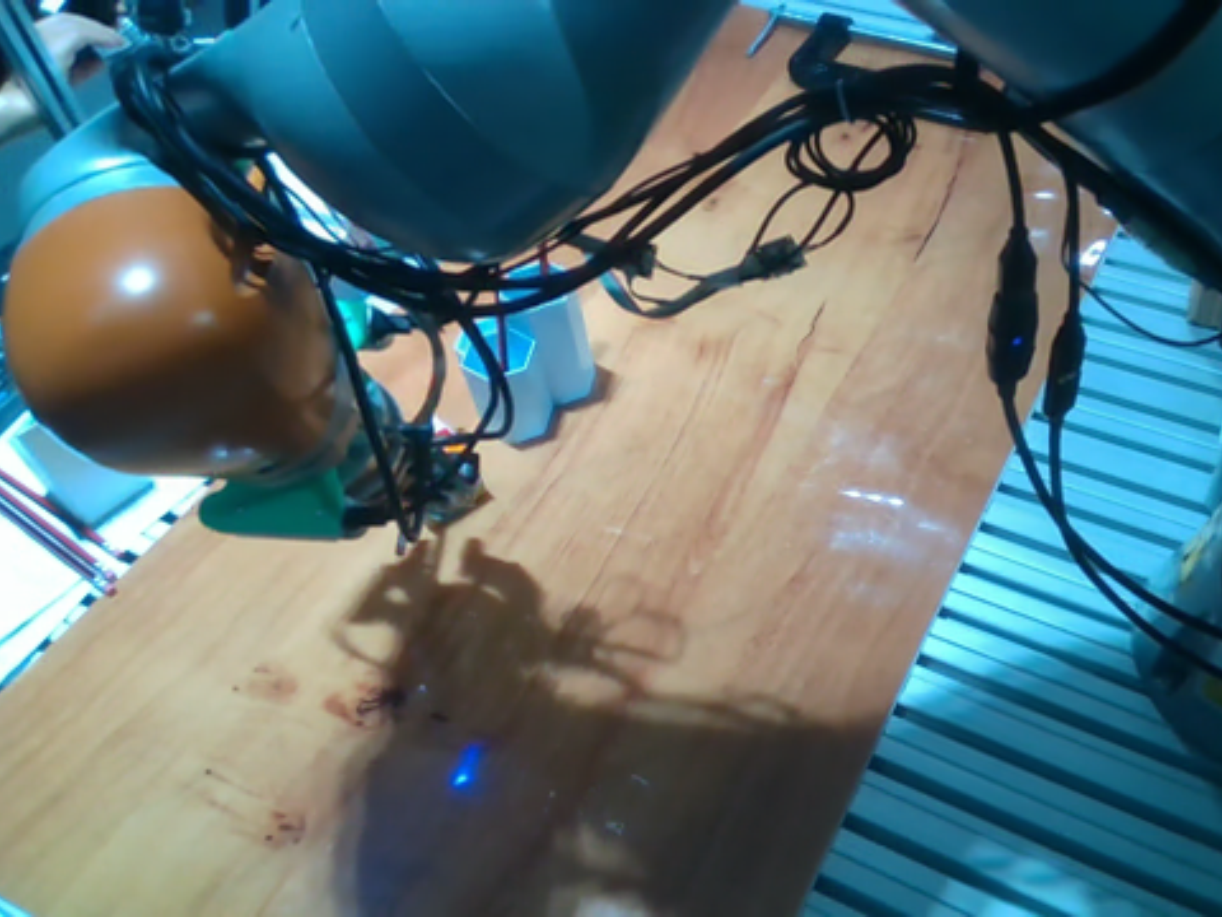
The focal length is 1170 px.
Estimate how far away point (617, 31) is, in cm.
42.6
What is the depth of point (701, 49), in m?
0.470
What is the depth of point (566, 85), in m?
0.419
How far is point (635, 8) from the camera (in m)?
0.430
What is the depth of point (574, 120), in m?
0.429
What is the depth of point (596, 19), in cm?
41.9
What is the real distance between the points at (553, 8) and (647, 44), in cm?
4.1
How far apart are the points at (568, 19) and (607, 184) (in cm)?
7.6
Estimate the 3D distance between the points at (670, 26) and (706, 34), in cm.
2.5
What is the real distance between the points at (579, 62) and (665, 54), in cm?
4.2
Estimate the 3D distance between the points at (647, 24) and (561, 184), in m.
0.068
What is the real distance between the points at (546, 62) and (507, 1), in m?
0.023
